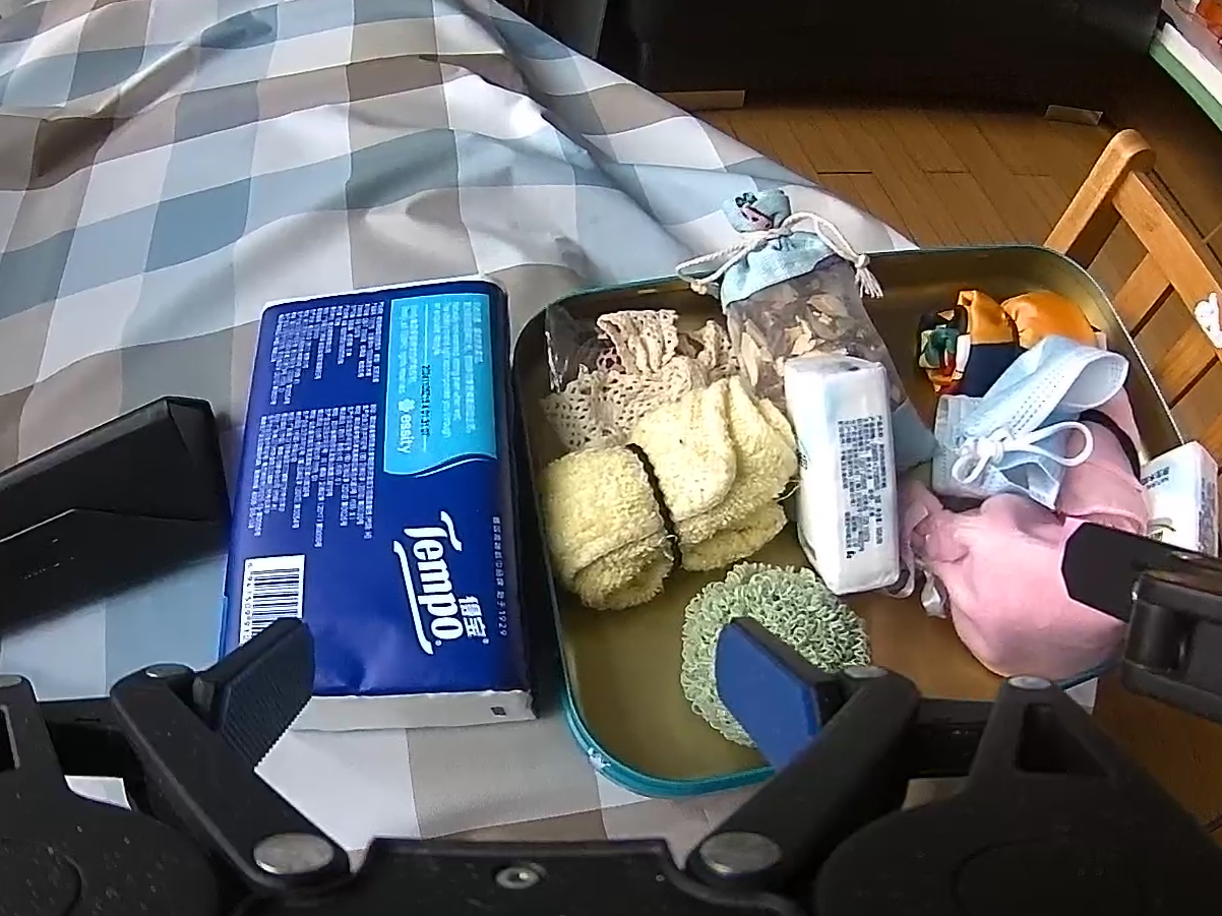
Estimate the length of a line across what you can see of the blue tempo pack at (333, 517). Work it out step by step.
Physical size ~ 9.3 cm
Endpoints: (230, 529), (514, 497)
Apparent size = sqrt((514 - 230)**2 + (529 - 497)**2) = 286 px
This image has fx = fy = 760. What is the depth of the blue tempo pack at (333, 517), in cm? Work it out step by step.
Distance from the camera = focal length * physical size / apparent size = 760 * 9.3 / 286 = 24.7 cm
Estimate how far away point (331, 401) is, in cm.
25.6
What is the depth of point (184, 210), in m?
0.405
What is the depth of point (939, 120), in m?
1.020
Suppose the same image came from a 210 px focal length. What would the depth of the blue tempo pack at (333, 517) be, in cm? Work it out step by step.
Distance from the camera = focal length * physical size / apparent size = 210 * 9.3 / 286 = 6.8 cm
